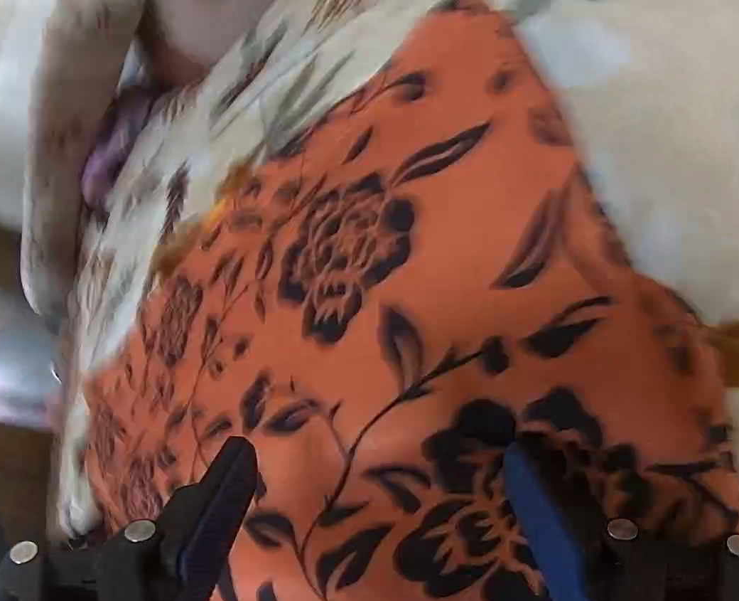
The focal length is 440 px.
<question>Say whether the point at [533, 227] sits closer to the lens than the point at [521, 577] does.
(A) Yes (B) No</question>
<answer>B</answer>
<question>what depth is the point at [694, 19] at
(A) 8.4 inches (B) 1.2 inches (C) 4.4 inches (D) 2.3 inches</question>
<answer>C</answer>
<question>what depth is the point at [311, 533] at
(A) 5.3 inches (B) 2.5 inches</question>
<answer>A</answer>
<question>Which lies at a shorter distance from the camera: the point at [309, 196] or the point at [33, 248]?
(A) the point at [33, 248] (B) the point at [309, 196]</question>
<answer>B</answer>
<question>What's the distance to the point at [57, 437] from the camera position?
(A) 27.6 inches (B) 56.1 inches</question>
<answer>A</answer>
